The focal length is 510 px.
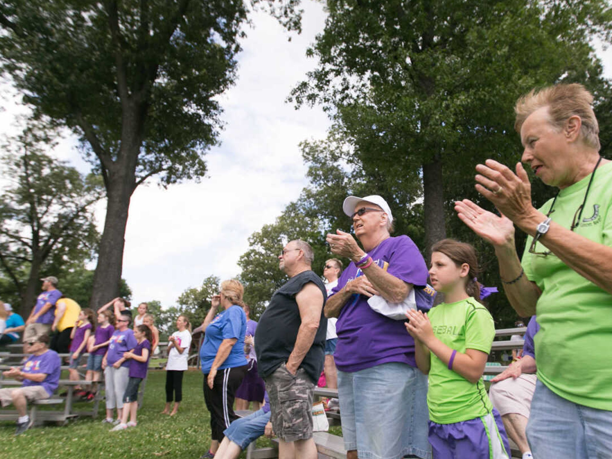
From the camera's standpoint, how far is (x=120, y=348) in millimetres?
9150

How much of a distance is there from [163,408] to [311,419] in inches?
319

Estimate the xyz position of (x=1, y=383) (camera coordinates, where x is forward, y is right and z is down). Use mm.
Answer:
(9947, -5544, 2831)

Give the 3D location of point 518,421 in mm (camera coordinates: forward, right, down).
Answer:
(3470, 1506, 1364)

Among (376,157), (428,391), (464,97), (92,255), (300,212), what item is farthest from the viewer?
(300,212)

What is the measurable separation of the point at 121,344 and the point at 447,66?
393 inches

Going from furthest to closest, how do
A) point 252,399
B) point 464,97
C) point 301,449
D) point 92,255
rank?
point 92,255 > point 464,97 > point 252,399 > point 301,449

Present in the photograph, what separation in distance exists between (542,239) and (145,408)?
1109cm

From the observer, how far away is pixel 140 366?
8899mm

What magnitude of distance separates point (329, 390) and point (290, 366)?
4.08 ft

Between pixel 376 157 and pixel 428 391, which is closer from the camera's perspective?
pixel 428 391

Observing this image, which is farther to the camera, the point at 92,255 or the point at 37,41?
the point at 92,255

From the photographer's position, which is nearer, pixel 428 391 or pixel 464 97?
pixel 428 391

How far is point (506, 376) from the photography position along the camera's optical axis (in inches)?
147

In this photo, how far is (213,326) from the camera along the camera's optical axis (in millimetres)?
5888

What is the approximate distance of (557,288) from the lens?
1.65 metres

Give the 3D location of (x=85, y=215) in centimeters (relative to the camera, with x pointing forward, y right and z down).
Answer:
(2878, -1170, -73)

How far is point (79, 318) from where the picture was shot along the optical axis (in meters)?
11.6

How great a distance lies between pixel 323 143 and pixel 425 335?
30.9 metres

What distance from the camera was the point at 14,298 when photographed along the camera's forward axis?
31.0m

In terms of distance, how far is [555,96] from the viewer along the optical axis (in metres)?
1.80

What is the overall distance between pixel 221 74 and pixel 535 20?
397 inches

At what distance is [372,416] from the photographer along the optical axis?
2.78m
